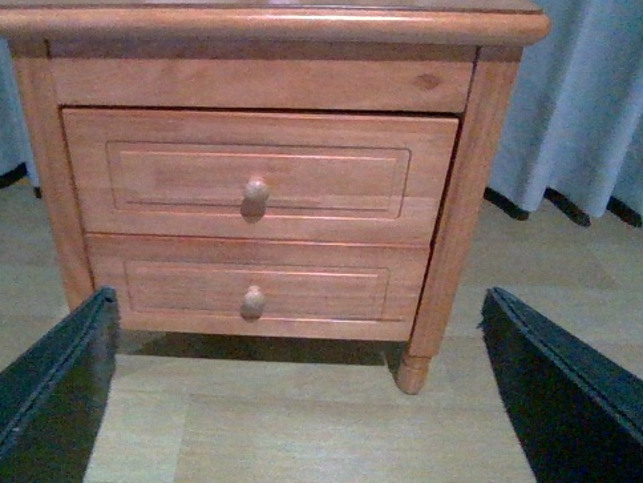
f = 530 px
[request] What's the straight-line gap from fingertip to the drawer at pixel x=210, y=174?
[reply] about 44.0 cm
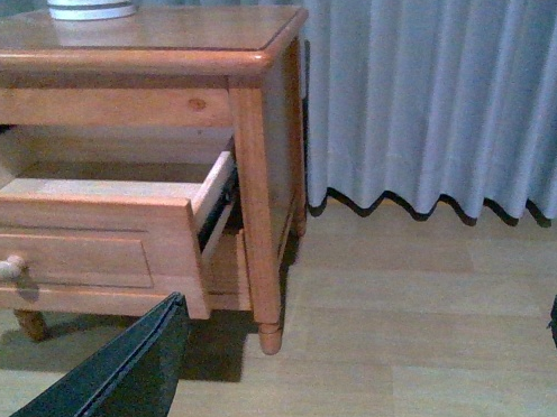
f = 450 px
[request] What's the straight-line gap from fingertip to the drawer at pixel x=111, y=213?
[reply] about 36.8 cm
